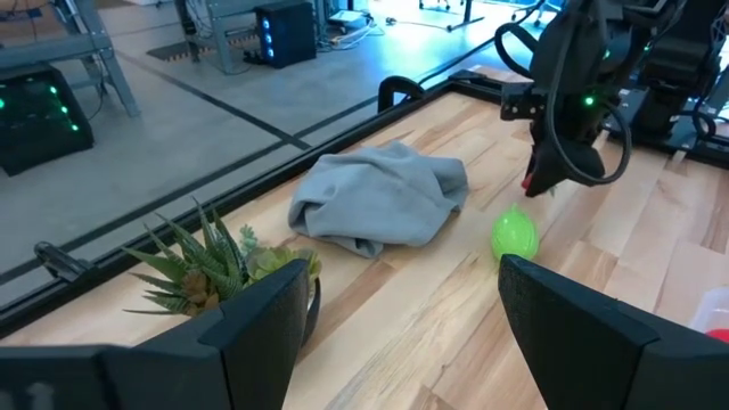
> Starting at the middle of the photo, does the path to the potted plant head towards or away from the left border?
towards
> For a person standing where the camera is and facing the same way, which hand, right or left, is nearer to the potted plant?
left
